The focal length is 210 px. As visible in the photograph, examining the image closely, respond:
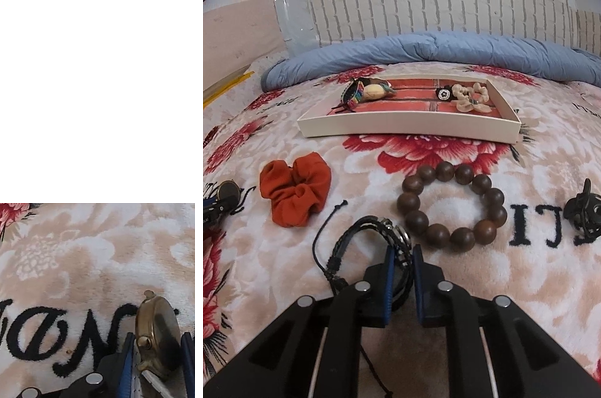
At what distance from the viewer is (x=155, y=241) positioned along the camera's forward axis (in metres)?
0.173

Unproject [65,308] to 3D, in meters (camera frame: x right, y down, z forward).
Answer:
(-0.024, 0.006, 0.159)

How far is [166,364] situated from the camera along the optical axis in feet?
0.316

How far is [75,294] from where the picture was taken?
0.164 meters

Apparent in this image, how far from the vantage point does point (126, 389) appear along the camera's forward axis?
0.257 feet

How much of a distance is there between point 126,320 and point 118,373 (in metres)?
0.059

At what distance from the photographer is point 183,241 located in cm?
16.5

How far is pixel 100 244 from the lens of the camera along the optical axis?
188 mm

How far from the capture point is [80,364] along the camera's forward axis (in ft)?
0.429

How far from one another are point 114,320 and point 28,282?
0.091 m

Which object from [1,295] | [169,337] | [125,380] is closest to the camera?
[125,380]

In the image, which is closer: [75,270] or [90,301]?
[90,301]

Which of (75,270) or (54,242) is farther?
(54,242)

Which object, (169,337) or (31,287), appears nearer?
(169,337)

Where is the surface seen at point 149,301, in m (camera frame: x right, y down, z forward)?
(0.028, 0.000, 0.111)

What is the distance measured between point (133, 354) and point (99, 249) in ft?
0.361

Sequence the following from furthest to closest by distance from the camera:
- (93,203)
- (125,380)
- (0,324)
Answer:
(93,203) → (0,324) → (125,380)

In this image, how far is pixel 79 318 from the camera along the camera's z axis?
0.151m

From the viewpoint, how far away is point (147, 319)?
0.331 ft

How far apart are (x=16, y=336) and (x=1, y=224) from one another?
0.624 feet

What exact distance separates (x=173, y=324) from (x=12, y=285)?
148mm

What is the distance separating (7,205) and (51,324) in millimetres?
261

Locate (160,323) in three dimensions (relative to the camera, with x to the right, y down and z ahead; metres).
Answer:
(0.031, 0.011, 0.103)
